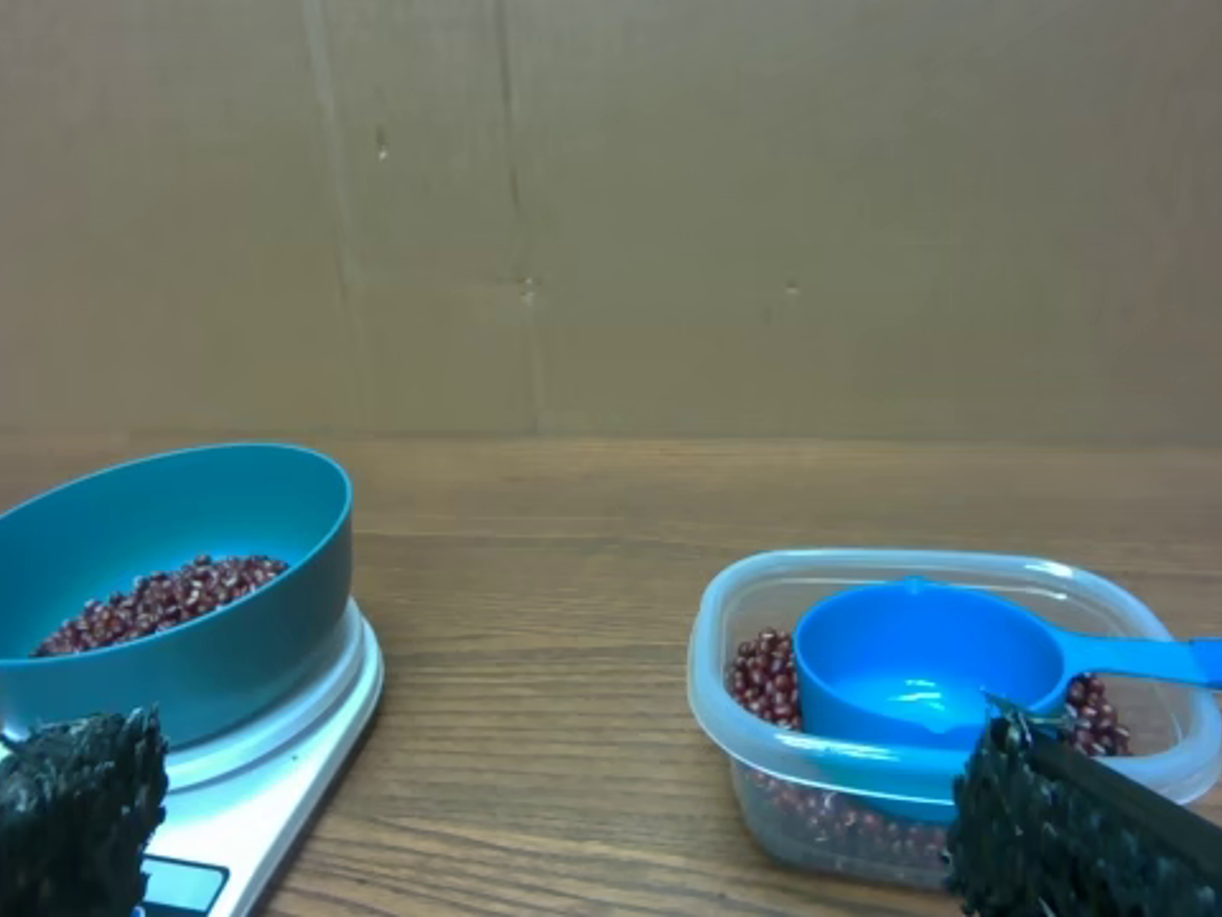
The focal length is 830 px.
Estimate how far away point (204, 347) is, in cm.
69.0
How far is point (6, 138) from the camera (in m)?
0.648
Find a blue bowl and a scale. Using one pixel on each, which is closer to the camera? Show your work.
Blue bowl: pixel (248, 497), depth ≈ 41.4 cm
Scale: pixel (253, 778), depth ≈ 31.7 cm
Compare the depths: 31.7 < 41.4
Closer: scale
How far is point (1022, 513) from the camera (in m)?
0.497
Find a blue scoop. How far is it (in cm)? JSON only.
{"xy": [915, 645], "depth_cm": 31.7}
